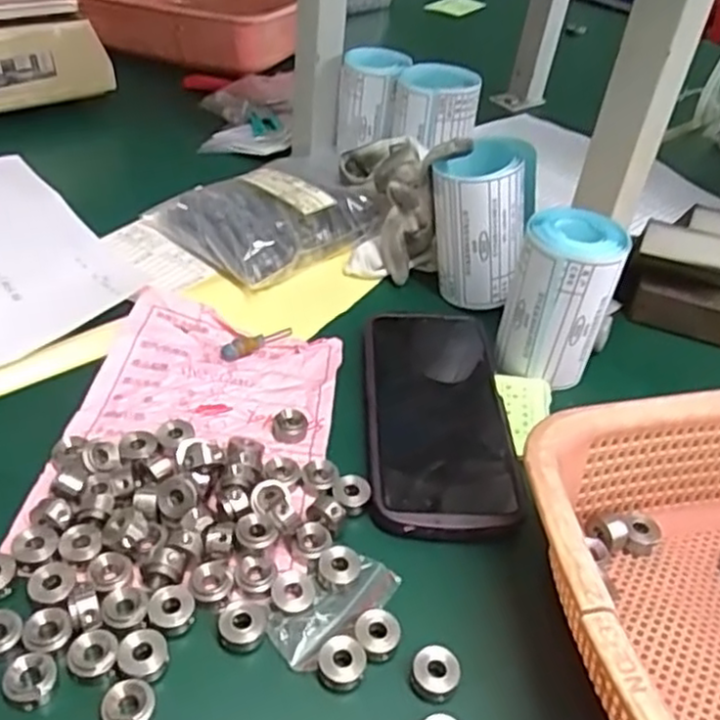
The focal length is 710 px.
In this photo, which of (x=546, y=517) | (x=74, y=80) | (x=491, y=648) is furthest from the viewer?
(x=74, y=80)

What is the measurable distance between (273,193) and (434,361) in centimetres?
17.7

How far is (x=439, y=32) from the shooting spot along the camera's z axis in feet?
3.79

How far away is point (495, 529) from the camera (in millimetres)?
353

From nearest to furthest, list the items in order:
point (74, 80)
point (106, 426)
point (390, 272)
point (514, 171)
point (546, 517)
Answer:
1. point (546, 517)
2. point (106, 426)
3. point (514, 171)
4. point (390, 272)
5. point (74, 80)

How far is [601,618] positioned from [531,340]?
210 millimetres

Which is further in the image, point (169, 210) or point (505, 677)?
point (169, 210)

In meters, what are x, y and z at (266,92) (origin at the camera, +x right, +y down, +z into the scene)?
(-0.099, -0.284, 0.756)

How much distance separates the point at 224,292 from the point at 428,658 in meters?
0.30

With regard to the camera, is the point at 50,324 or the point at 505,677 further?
the point at 50,324

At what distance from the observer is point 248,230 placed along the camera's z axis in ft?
1.67

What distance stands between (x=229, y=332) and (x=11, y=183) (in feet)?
0.94

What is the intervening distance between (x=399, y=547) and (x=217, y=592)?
0.301 feet

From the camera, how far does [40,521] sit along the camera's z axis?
0.33 m

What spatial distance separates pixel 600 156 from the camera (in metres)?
0.43

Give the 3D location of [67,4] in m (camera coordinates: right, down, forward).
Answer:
(-0.267, -0.324, 0.649)

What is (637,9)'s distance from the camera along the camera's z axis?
0.38 metres

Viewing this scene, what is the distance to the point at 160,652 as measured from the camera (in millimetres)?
291

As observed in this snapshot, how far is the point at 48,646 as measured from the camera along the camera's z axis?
11.41 inches

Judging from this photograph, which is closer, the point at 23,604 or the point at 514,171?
the point at 23,604

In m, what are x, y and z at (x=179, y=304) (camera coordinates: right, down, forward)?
(-0.116, -0.036, 0.459)

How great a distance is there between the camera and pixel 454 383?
1.791 ft

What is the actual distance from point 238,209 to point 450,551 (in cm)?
31.1
